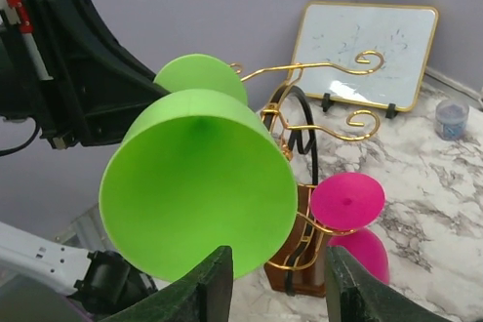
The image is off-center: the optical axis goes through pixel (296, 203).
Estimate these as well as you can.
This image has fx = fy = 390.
camera frame is x right, y down, z forward. where is the small jar, in centimetres?
=> 29.1, -17.2, 71.4
